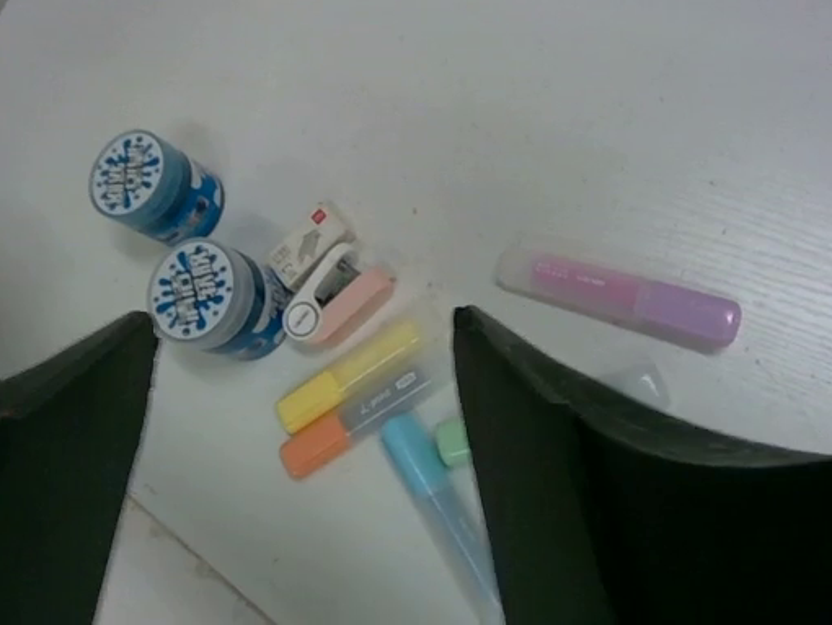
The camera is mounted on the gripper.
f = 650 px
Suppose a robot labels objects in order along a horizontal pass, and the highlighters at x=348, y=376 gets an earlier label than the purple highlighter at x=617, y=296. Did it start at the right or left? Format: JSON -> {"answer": "left"}
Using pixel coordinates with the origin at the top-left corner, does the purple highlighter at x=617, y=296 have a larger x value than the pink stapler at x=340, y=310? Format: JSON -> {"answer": "yes"}
